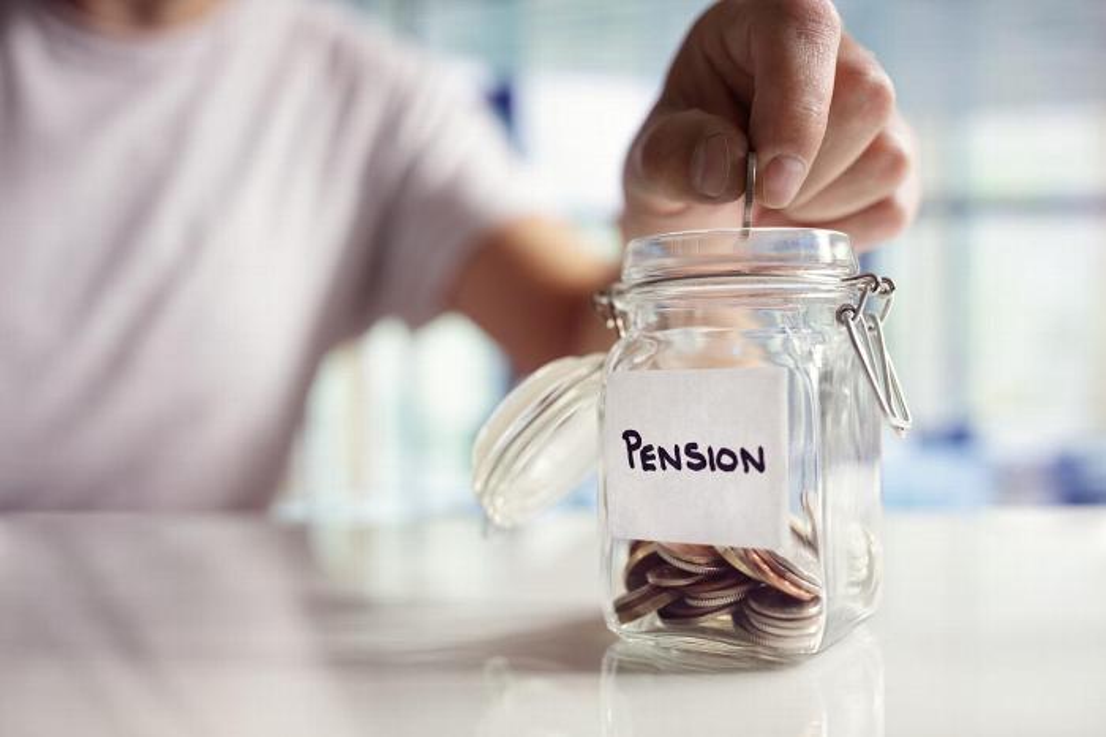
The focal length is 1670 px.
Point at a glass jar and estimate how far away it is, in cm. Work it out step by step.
Pixel: (721, 440)
Edges: (686, 649), (756, 228)
Size in pixels = √((756 − 686)² + (649 − 228)²) = 427 px
Real size ≈ 12.4 cm
Depth = focal length × real size / size in pixels = 1670 × 12.4 / 427 = 48.5 cm
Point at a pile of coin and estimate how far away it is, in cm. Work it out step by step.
Pixel: (724, 592)
Edges: (624, 574), (822, 609)
Size in pixels = √((822 − 624)² + (609 − 574)²) = 201 px
Real size ≈ 5.7 cm
Depth = focal length × real size / size in pixels = 1670 × 5.7 / 201 = 47.4 cm
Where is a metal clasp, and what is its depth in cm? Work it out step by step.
Pixel: (876, 348)
Edges: (860, 275), (899, 434)
Size in pixels = √((899 − 860)² + (434 − 275)²) = 164 px
Real size ≈ 4.9 cm
Depth = focal length × real size / size in pixels = 1670 × 4.9 / 164 = 49.9 cm
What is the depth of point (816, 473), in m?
0.471
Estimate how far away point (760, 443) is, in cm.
46.2
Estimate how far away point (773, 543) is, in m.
0.457
